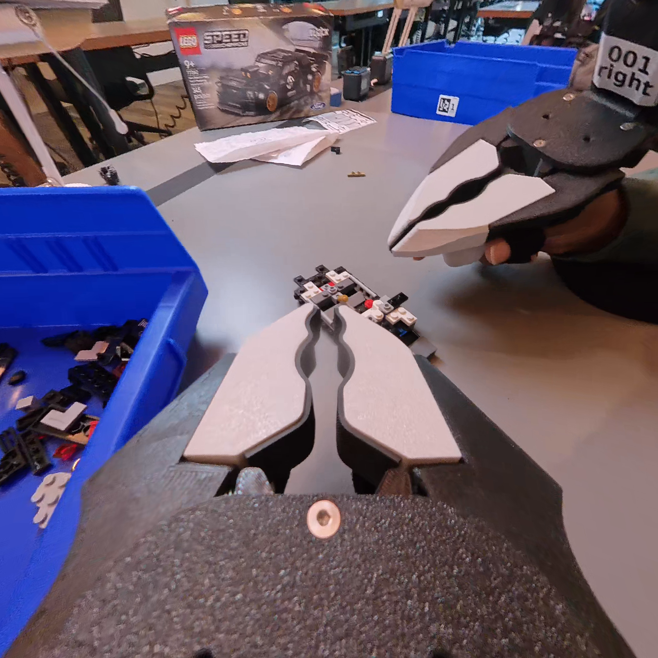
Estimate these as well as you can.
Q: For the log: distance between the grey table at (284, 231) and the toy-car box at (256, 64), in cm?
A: 39.2cm
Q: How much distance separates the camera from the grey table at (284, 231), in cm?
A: 30.8cm
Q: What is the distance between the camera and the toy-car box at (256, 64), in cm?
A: 47.5cm
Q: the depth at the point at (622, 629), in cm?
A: 11.6cm
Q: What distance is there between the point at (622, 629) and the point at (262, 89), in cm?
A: 72.9cm
